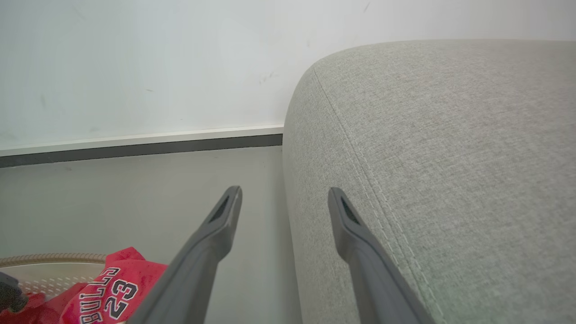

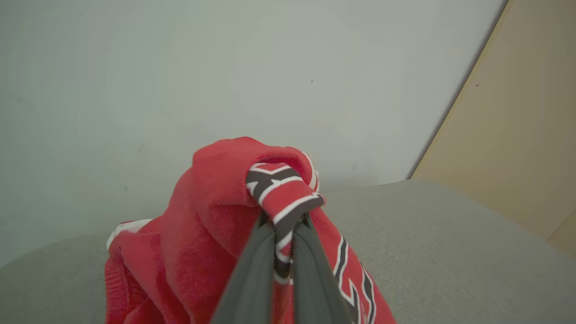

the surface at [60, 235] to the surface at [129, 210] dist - 13.3 cm.
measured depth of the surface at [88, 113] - 34.1 cm.
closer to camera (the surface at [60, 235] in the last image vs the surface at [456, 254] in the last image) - The surface at [456, 254] in the last image.
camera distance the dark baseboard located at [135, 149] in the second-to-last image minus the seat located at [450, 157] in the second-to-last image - 50.2 cm.
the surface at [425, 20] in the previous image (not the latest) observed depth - 47.4 cm.
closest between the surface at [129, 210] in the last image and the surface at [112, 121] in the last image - The surface at [112, 121] in the last image.
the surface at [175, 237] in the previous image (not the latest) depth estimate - 46.3 cm.
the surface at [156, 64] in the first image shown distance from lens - 48.5 cm.
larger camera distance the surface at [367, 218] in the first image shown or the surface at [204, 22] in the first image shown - The surface at [204, 22] in the first image shown.
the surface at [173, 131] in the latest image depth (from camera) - 42.0 cm.
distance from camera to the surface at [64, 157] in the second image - 35.4 cm.
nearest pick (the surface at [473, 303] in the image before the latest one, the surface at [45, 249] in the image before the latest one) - The surface at [473, 303] in the image before the latest one.
